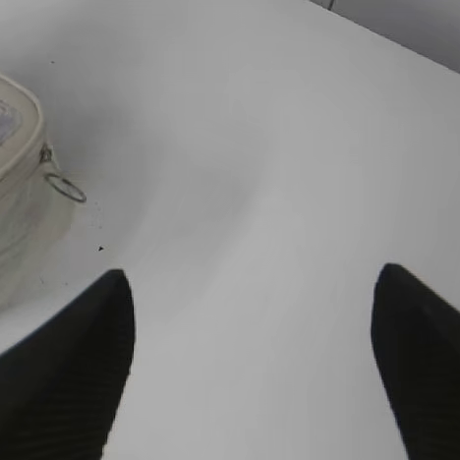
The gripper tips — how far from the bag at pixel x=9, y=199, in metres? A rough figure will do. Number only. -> 0.21
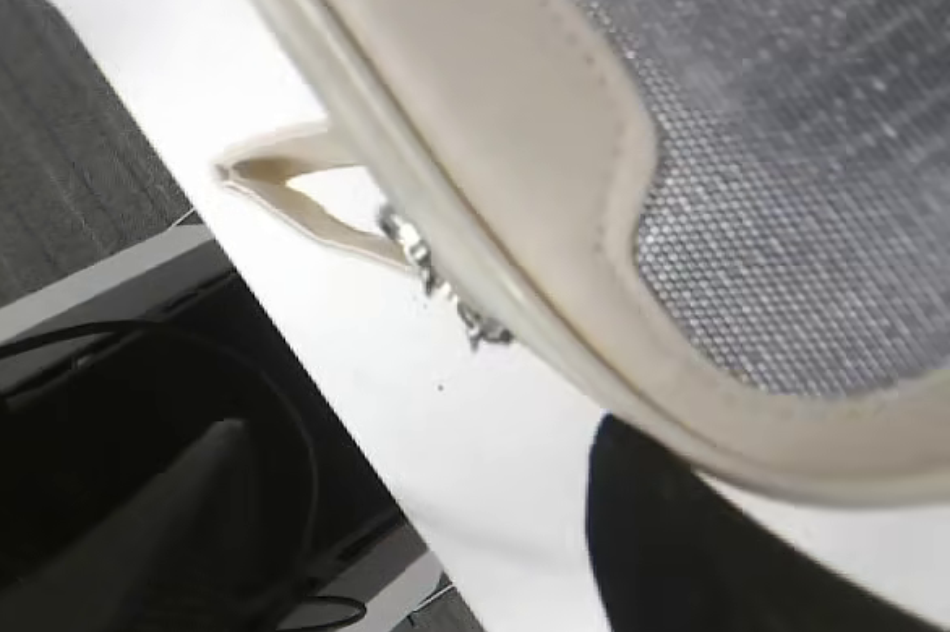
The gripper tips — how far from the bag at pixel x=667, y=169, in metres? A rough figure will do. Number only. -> 0.06
